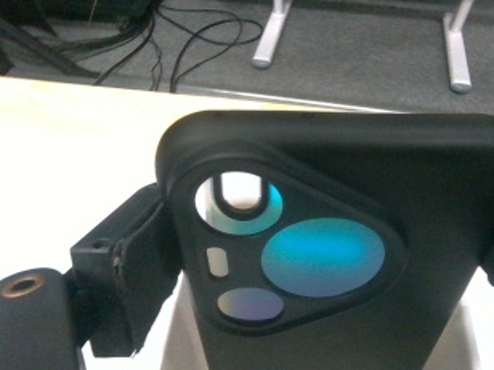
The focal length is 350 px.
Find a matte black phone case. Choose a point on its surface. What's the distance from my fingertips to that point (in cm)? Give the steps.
Where the fingertips would meet: pixel (320, 197), depth ≈ 11.2 cm
Matte black phone case: pixel (339, 226), depth ≈ 7.8 cm
Ahead = object depth - fingertip depth = 7.8 - 11.2 = -3.4 cm
Right of the fingertips ≈ 0.2 cm
Down from the fingertips ≈ 0.5 cm
Distance = √(ahead² + right² + down²) = √((-3.4)² + 0.2² + 0.5²) = 3.4 cm
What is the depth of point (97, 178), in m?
0.256
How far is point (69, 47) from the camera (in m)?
1.303
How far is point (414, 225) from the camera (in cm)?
7.8
